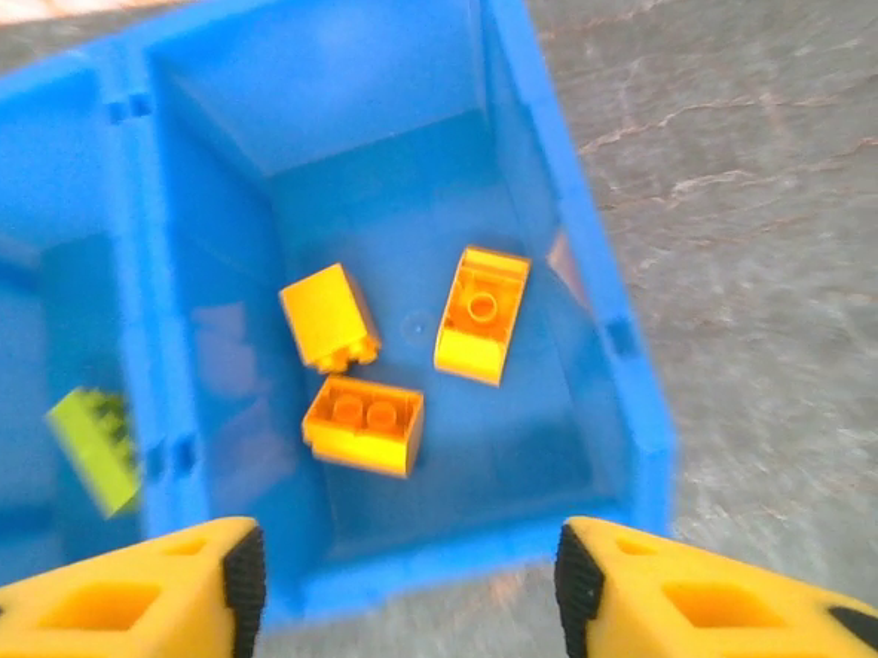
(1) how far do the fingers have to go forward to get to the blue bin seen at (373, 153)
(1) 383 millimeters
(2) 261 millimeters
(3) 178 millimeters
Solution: (2)
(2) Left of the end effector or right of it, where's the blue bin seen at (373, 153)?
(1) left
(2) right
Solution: (1)
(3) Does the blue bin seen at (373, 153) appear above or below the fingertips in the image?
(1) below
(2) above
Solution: (2)
